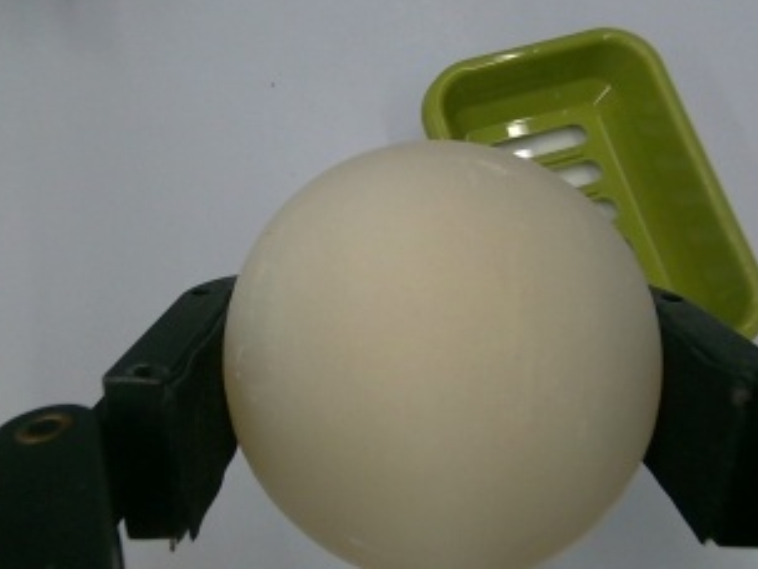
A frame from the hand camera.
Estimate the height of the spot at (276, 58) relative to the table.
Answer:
~0.0 centimeters
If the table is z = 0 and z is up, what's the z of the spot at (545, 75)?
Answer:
~2.7 centimeters
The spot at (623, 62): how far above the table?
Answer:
~3.1 centimeters
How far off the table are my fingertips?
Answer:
~10.5 centimeters
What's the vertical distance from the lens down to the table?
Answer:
~21.6 centimeters
